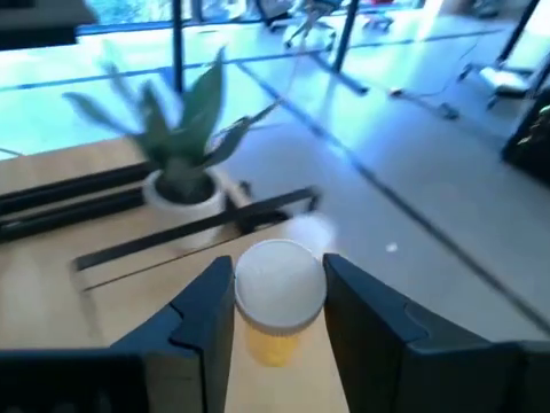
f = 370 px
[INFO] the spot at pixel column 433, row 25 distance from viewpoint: 416.9 cm
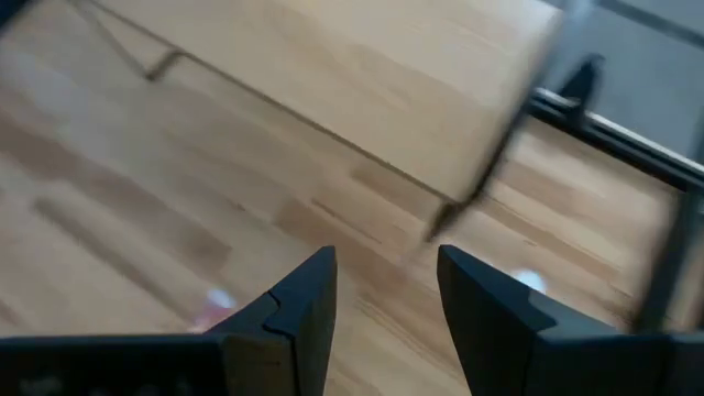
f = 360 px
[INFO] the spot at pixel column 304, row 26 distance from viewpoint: 29.4 cm
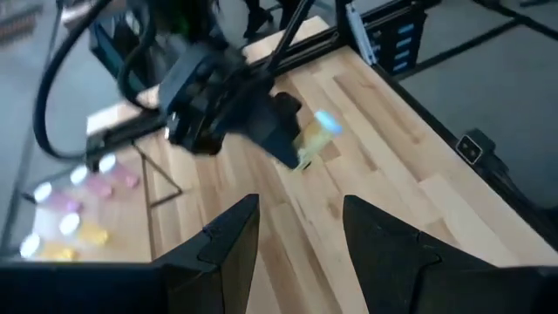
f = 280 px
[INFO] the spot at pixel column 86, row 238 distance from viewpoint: 38.3 cm
